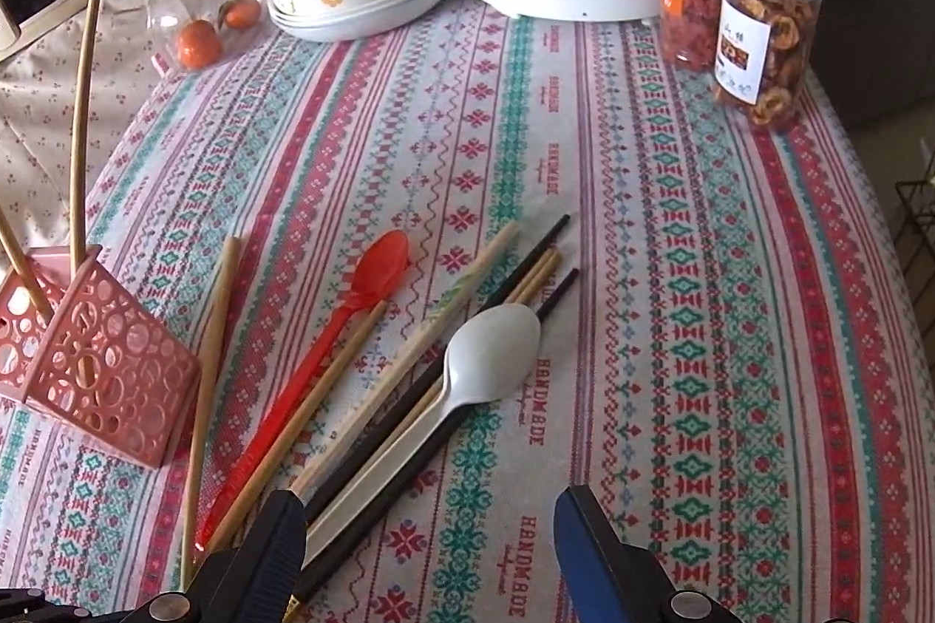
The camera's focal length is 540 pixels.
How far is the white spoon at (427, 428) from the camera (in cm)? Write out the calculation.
Actual size: about 14.1 cm
Edge pixels: (324, 549), (530, 309)
Size in the image = sqrt((530 - 324)^2 + (549 - 309)^2) = 316 px
Distance = focal length * actual size / size in the image = 540 * 14.1 / 316 = 24.1 cm
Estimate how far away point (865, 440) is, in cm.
18.2
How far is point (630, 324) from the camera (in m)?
0.243
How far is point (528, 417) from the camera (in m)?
0.233
